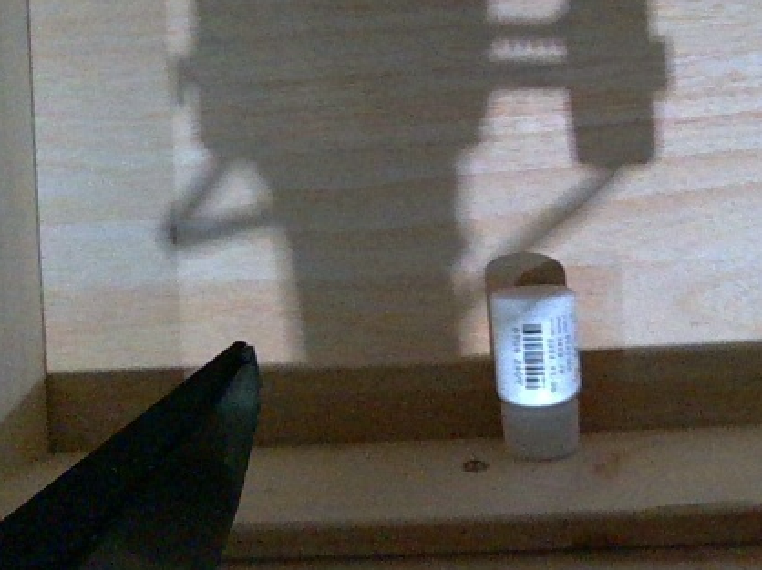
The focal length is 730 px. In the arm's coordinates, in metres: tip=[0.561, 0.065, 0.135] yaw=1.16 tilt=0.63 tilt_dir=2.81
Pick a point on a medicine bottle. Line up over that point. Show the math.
Medicine bottle: at (536, 374)
Spot straight below the gripper: (536, 321)
Gap right in the image ≈ 0.001 m
Gap up in the image ≈ -0.017 m
Image right, in the arm's axes = (cos(yaw), sin(yaw)) = (cos(1.16), sin(1.16)) = (0.399, 0.917)
Image up, in the arm's axes = (-sin(yaw), cos(yaw)) = (-0.917, 0.399)
Move = gap right * image right + gap up * image up = 0.001 * (0.399, 0.917) + (-0.017) * (-0.917, 0.399) = (0.016, -0.006) m
Goal = tip + move = (0.561, 0.065) + (0.016, -0.006) = (0.577, 0.059) m
Length of the move = sqrt(0.016^2 + (-0.006)^2) = 0.017 m
Lined up before the move (within 0.02 m)? 0.017 < 0.02, so yes
